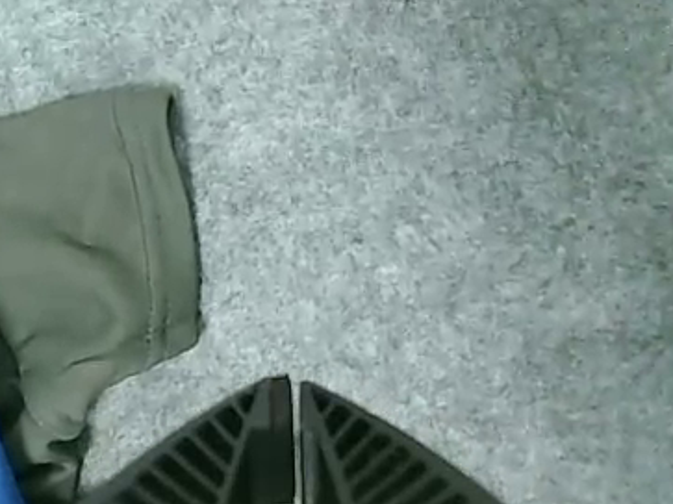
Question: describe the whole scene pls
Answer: The view looks down on a mottled grey, felt-like surface that is mostly empty. Olive-green cloth comes in from the left, with a bit of something blue and something dark at the lower left edge. Two dark, ribbed gripper fingers meet at the bottom of the frame.

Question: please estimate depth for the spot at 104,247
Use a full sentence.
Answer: The depth of the spot at 104,247 is 26.2 cm.

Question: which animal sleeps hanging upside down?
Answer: A bat

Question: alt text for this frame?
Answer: Gripper fingertips over a grey surface beside olive-green cloth.

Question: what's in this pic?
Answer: A piece of olive-green fabric with a stitched hem lies on a speckled grey surface, with dark ribbed gripper fingers at the bottom edge.

